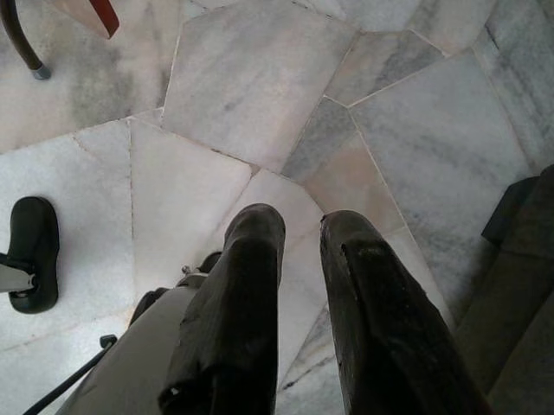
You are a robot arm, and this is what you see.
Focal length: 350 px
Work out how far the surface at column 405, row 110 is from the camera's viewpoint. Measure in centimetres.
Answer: 65.5 cm
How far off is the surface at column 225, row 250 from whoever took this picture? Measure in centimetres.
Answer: 7.8 cm
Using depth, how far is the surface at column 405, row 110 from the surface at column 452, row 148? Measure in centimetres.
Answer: 11.9 cm
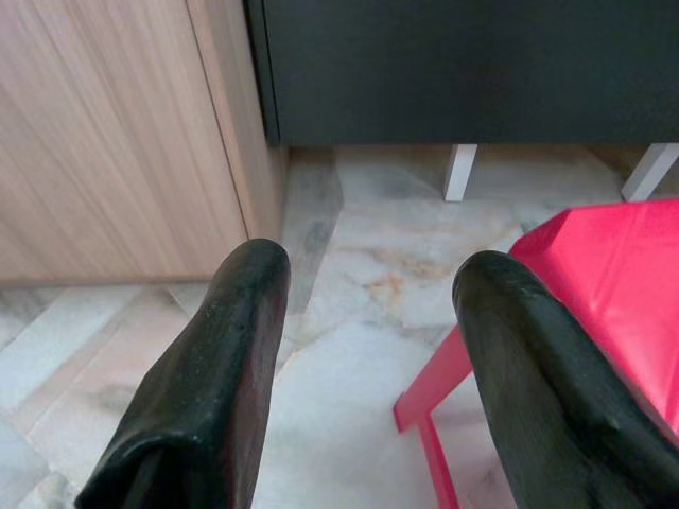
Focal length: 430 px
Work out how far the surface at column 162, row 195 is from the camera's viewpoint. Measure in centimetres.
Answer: 55.5 cm
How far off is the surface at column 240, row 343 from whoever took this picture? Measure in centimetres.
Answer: 6.4 cm
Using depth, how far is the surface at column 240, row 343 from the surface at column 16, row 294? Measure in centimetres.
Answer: 93.9 cm
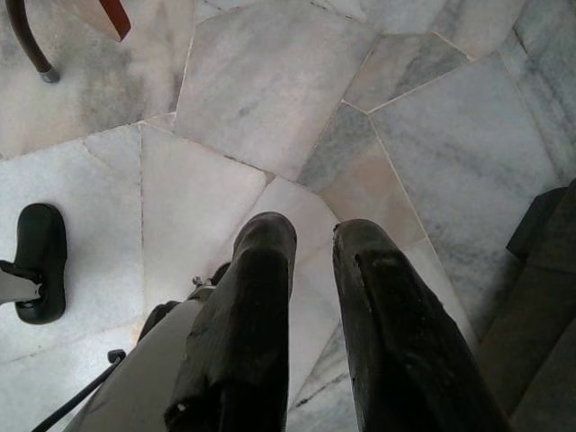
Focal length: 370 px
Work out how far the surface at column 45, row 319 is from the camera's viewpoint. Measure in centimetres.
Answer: 58.2 cm
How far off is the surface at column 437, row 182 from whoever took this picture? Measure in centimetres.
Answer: 65.6 cm
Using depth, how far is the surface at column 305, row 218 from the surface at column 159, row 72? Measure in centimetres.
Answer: 35.3 cm
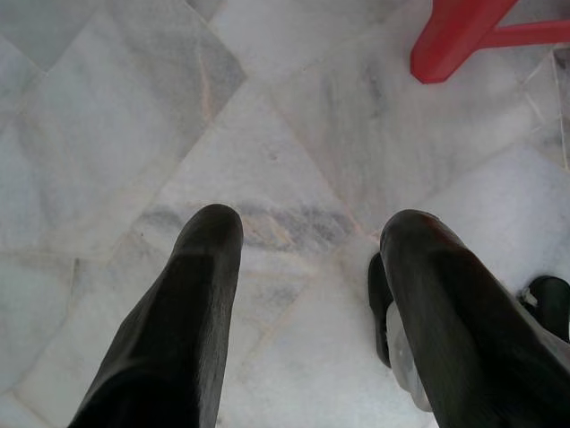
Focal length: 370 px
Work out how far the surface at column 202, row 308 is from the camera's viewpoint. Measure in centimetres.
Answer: 6.4 cm
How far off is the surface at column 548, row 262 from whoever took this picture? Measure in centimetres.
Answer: 60.3 cm
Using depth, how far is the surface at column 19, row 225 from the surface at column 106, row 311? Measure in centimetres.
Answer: 25.1 cm
